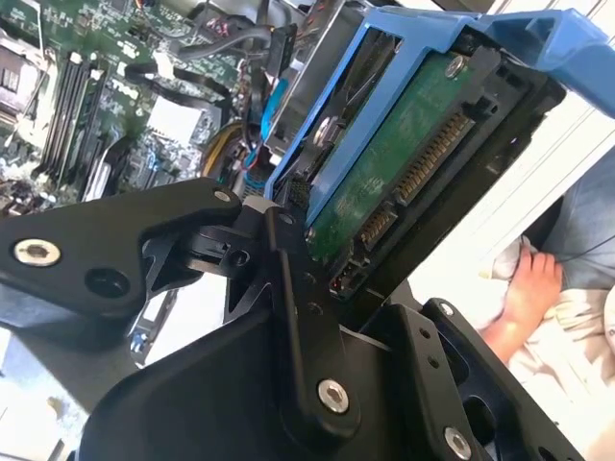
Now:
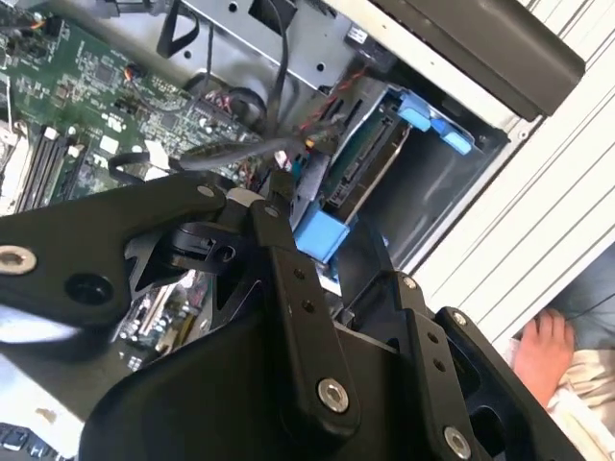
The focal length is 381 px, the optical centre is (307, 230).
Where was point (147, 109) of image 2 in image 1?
[157, 36]
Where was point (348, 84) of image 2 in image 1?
[325, 4]
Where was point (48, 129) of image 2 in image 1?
[73, 53]
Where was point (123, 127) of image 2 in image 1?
[136, 53]
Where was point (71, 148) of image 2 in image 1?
[93, 71]
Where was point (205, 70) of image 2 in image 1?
[204, 0]
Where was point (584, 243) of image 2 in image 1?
[563, 171]
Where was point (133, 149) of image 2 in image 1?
[145, 75]
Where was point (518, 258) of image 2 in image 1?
[498, 185]
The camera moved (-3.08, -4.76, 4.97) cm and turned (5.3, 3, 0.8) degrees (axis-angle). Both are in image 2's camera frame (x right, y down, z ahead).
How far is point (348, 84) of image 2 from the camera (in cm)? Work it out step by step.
Same point in image 1: (325, 4)
Lens distortion: small
Without the rotation = (325, 4) rotated by (-5.3, -3, -0.8) degrees = (302, 49)
Disparity in x = 302 - 348 = -46 px
Pixels from centre = 302 - 307 = -5 px
Depth = (focal length · move right - pixels from centre · move ahead) / disparity = (381 · (-3.08) - (-5) · 4.97) / (-46) = (-1173.48 - (-24.85)) / (-46) = -1148.63 / (-46) = 25.0 cm
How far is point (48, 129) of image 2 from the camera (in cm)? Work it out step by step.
Same point in image 1: (73, 53)
Lens distortion: small
Without the rotation = (73, 53) rotated by (-5.3, -3, -0.8) degrees = (52, 92)
Disparity in y = 92 - 129 = -37 px
Pixels from centre = 92 - 230 = -138 px
Depth = (focal length · move down - pixels from centre · move ahead) / disparity = (381 · (-4.76) - (-138) · 4.97) / (-37) = (-1813.56 - (-685.86)) / (-37) = -1127.7 / (-37) = 30.5 cm
